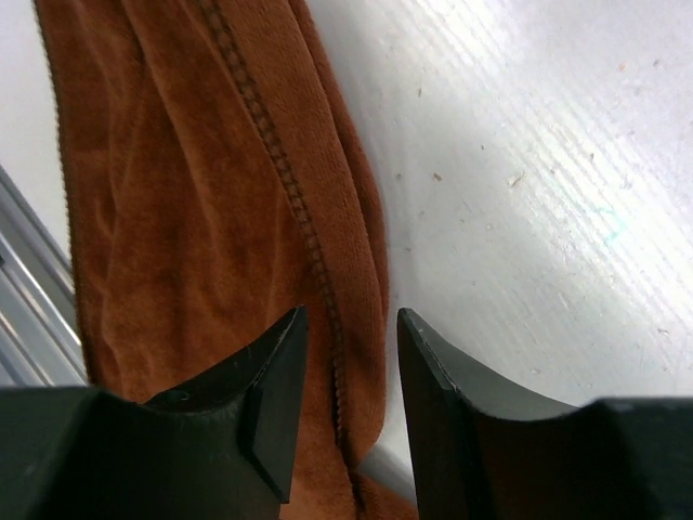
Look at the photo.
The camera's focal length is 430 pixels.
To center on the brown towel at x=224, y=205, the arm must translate left.
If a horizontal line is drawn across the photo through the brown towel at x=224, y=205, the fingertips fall below it.
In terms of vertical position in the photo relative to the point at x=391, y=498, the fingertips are further up.
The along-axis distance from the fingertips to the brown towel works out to 6.0cm.
